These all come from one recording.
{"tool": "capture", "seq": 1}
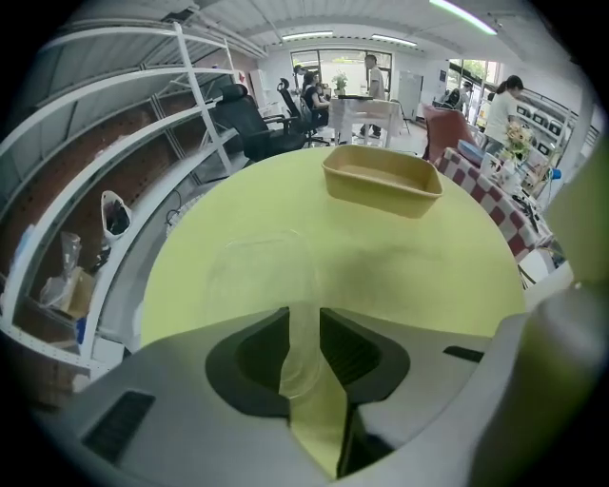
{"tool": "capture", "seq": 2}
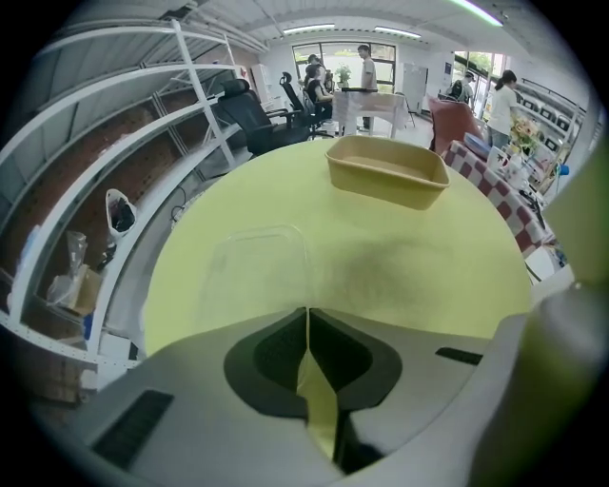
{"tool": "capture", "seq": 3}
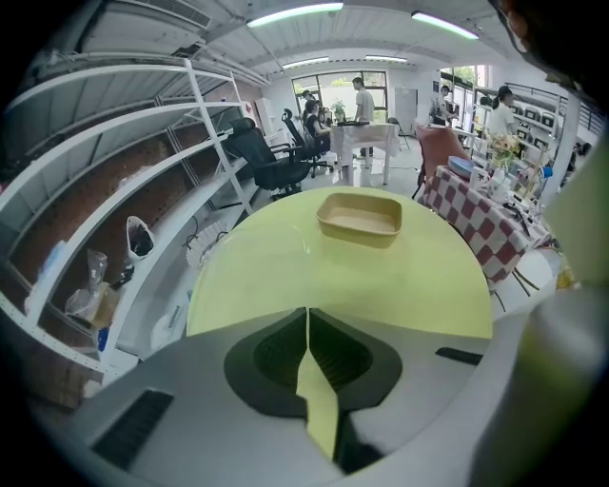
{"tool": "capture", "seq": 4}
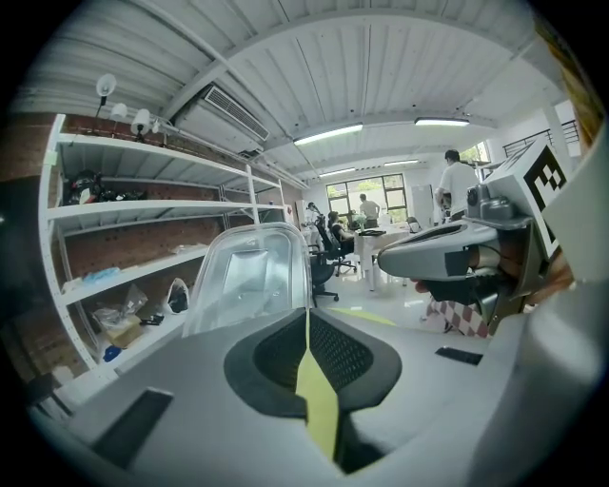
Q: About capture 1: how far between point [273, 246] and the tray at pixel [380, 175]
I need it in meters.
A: 0.227m.
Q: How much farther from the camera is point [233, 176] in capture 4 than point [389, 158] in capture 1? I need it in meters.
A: 1.471m.
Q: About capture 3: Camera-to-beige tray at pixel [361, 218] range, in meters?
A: 0.326m.
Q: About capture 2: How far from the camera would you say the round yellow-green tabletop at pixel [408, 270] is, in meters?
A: 0.128m.
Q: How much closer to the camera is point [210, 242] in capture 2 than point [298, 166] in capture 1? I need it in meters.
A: 0.107m.
